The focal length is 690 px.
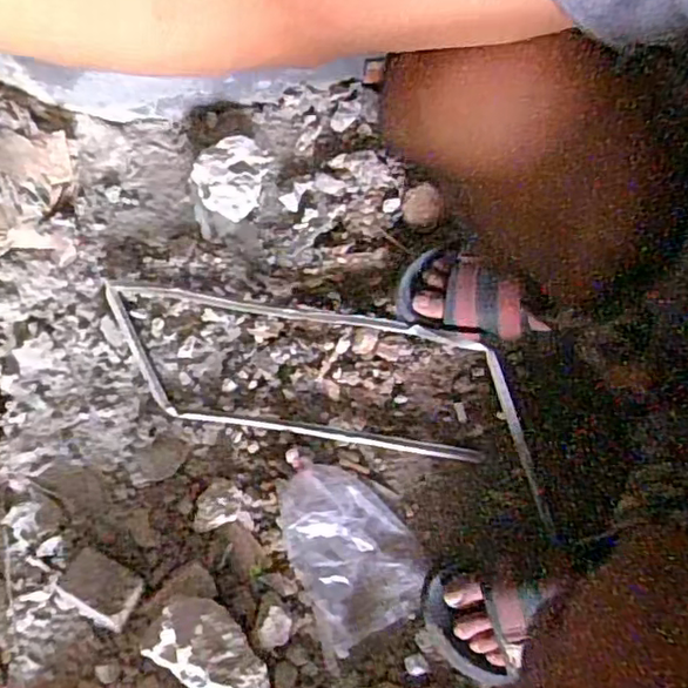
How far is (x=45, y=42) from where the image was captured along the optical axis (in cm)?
32.3

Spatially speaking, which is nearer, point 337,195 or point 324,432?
point 324,432

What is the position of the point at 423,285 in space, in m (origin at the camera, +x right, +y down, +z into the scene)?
(0.081, -0.060, 0.705)

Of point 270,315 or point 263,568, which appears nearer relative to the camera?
point 263,568

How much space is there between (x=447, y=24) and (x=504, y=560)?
0.48 m

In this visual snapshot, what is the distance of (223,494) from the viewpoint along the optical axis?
640 millimetres

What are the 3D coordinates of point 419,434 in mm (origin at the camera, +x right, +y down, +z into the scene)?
(75, 90, 681)

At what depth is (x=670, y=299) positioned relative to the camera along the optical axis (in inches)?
24.26

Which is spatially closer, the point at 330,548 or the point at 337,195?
the point at 330,548

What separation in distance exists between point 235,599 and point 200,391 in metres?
0.20

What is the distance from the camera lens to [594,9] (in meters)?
0.27

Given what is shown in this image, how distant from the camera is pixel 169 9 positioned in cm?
32.1

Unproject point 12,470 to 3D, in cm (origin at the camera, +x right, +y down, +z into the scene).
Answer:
(-31.7, 12.1, 65.6)

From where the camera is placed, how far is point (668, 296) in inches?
24.39

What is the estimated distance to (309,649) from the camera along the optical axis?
0.61 meters

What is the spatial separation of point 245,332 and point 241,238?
4.24 inches

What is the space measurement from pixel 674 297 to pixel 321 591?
414mm

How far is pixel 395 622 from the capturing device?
24.31 inches

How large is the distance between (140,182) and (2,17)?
1.464 ft

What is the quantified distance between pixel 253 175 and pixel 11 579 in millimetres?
458

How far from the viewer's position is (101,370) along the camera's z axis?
0.70 metres
